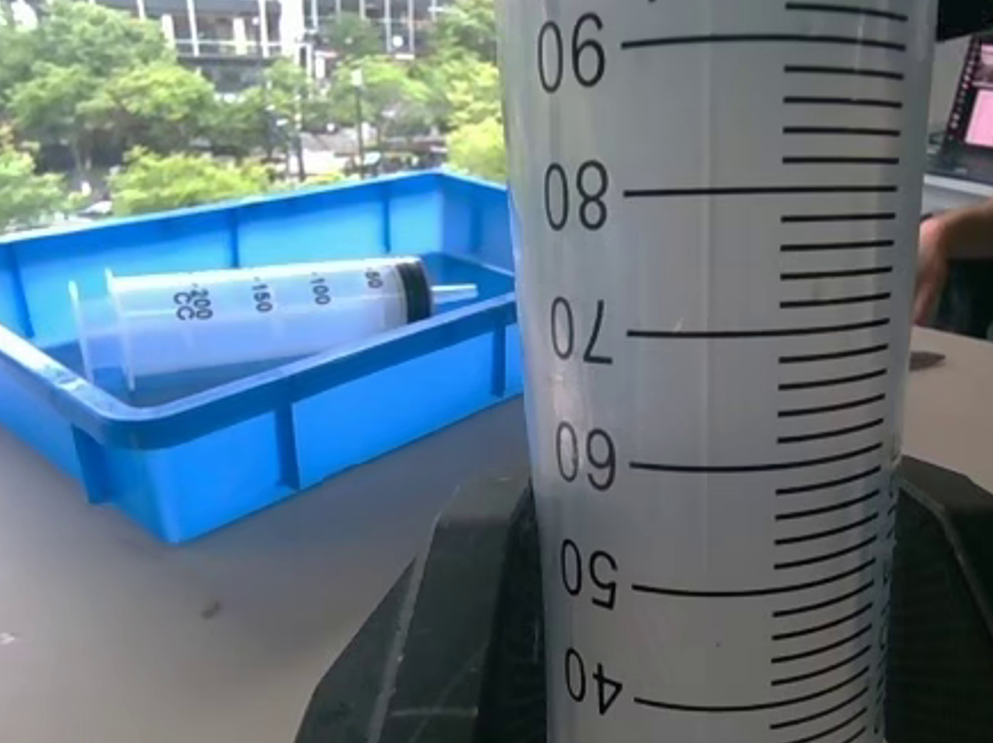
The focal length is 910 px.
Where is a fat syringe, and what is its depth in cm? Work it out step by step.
Pixel: (261, 314)
Endpoints: (80, 340), (432, 313)
Size in the image = √((432 − 80)² + (340 − 313)²) = 353 px
Physical size ≈ 15.1 cm
Distance from the camera = focal length × physical size ÷ size in the image = 910 × 15.1 ÷ 353 = 38.9 cm
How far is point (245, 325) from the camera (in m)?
0.390
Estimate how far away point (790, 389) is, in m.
0.068
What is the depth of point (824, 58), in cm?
6.3
